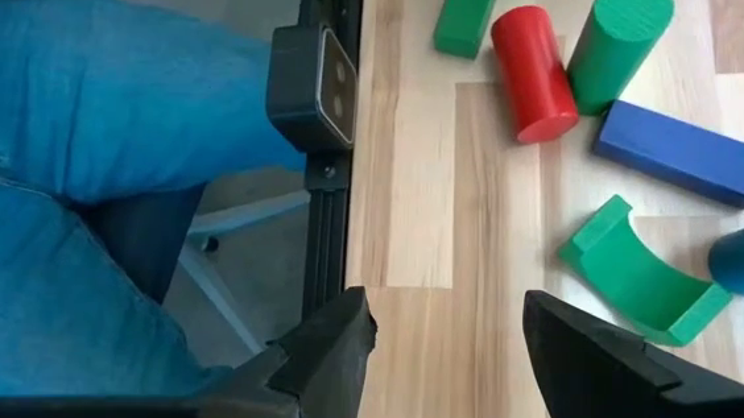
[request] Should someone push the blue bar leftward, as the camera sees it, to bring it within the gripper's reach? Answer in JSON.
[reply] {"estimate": "yes"}
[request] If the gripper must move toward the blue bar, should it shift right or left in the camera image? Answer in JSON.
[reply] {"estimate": "right"}
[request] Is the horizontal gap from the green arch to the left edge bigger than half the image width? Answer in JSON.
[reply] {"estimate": "yes"}
